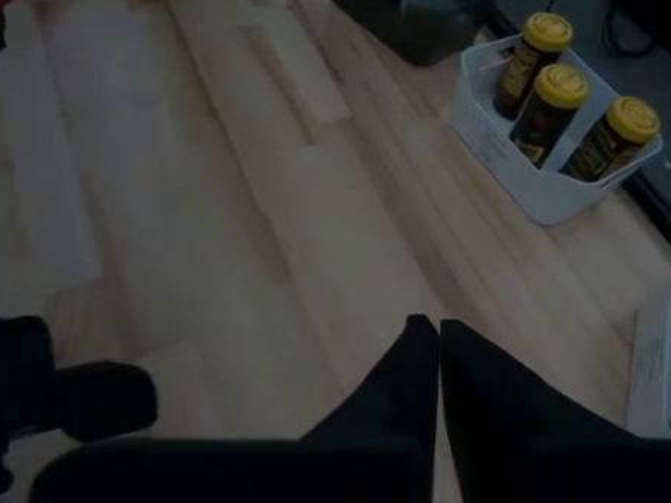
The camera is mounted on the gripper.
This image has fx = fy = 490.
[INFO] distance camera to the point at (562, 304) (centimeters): 43.3
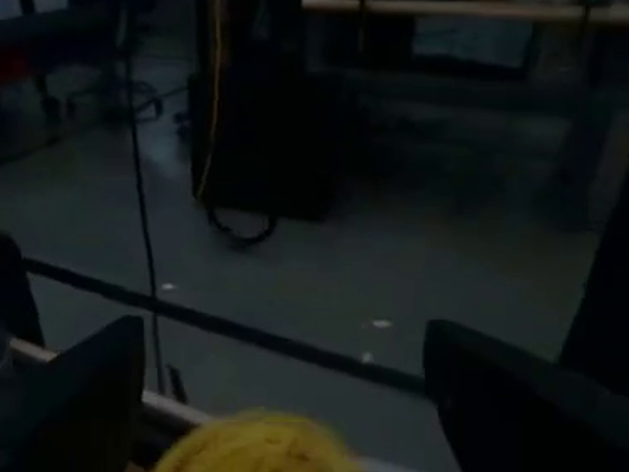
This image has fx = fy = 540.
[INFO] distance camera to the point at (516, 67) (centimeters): 239.4
